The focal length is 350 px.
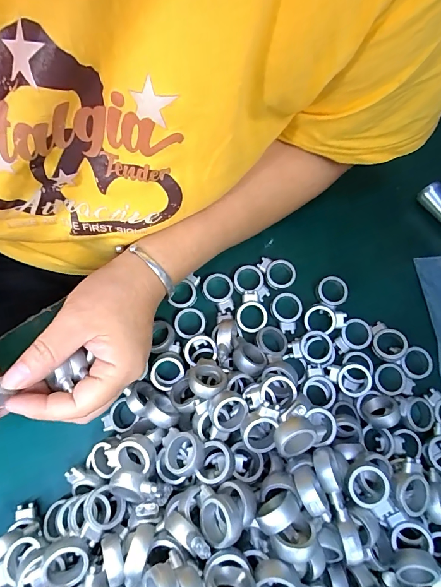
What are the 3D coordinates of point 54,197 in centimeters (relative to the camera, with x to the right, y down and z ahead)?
(-10.4, -6.0, 22.0)

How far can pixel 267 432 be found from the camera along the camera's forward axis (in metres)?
0.256

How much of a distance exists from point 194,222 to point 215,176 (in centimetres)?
4.3

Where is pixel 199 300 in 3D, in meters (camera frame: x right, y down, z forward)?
(-0.018, 0.006, 0.302)

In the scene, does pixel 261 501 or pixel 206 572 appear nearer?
pixel 206 572

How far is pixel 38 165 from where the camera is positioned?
0.635ft

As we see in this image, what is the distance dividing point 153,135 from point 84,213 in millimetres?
80

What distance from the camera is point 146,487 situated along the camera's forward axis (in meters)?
0.223

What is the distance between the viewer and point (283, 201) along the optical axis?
27.8 centimetres

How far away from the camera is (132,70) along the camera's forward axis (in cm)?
15.7

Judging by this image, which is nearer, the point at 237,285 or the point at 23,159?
the point at 23,159

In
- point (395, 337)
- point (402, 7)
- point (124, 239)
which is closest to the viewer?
point (402, 7)

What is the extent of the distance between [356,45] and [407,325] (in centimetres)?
22.2

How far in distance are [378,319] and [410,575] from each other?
0.576 ft

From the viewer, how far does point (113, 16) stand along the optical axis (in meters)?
0.138

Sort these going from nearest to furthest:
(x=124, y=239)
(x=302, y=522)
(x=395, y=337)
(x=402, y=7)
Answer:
1. (x=402, y=7)
2. (x=302, y=522)
3. (x=124, y=239)
4. (x=395, y=337)

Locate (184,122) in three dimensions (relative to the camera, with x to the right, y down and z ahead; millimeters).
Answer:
(-18, -84, 174)

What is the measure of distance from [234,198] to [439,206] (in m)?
0.197

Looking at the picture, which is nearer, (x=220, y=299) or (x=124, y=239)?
(x=124, y=239)

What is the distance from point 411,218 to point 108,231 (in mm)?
276

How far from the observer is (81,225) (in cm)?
23.7

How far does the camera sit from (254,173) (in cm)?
25.8

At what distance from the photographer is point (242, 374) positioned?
10.40 inches
